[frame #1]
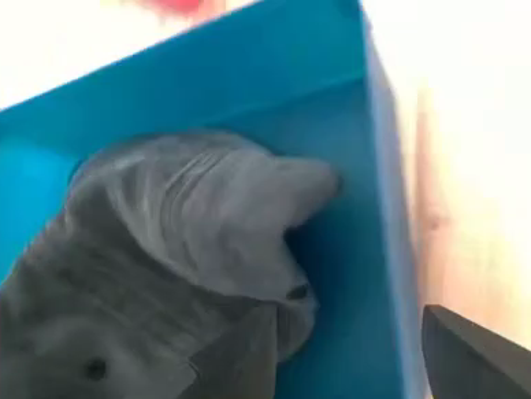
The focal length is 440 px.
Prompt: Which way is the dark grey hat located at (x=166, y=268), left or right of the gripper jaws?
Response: left

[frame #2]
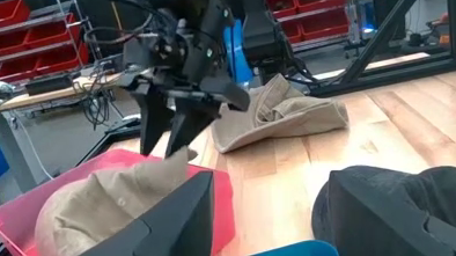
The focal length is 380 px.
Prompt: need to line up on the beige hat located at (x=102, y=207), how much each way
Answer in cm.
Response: left by 14.5 / down by 14.5

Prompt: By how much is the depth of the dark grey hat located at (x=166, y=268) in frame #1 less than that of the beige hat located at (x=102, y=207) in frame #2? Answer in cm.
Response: 18.2

